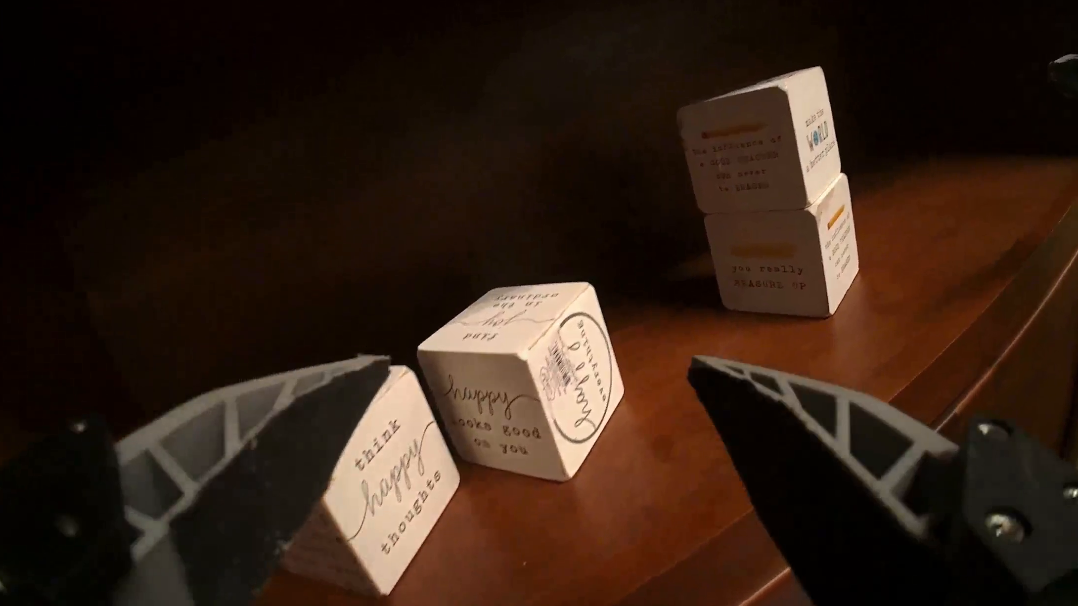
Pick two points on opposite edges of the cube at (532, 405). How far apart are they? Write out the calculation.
True span ≈ 11.3 cm
Opposite edges: (494, 289), (557, 480)
Apparent span = √((557 − 494)² + (480 − 289)²) = 201 px
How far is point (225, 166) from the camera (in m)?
0.358
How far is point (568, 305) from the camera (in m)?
0.251
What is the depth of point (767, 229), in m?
0.298
